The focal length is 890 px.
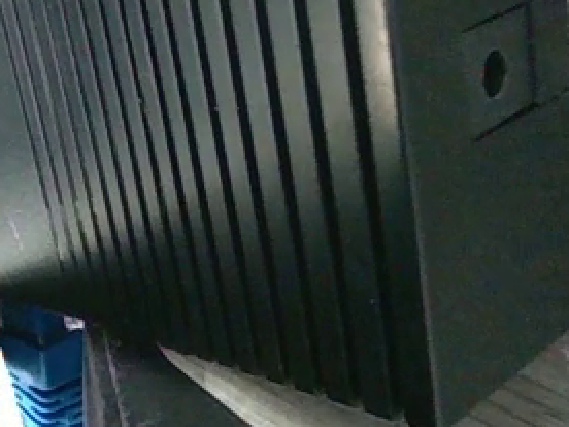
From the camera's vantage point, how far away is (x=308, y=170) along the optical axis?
80mm

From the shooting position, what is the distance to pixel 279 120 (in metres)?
0.081

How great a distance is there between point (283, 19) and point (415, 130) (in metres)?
0.014

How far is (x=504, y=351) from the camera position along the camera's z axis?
8.7cm

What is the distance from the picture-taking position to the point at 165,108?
0.287 ft

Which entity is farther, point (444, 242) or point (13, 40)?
point (13, 40)

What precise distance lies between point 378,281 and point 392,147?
0.041 feet

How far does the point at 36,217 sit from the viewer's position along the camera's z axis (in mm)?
108

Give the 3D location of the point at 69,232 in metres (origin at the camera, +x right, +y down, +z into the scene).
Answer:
(-0.026, 0.002, 0.105)

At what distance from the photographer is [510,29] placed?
8.0 cm

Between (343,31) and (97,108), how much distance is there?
0.106 feet

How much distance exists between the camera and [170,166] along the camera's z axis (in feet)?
0.296

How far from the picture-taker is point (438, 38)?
7.4 cm

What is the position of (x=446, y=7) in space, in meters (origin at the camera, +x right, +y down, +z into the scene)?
(0.012, -0.016, 0.074)

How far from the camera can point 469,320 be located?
0.083 meters

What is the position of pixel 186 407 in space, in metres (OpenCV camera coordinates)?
(-0.010, 0.020, 0.092)

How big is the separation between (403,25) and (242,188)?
23 mm

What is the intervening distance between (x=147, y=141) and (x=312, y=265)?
0.85 inches

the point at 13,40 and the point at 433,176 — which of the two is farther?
the point at 13,40
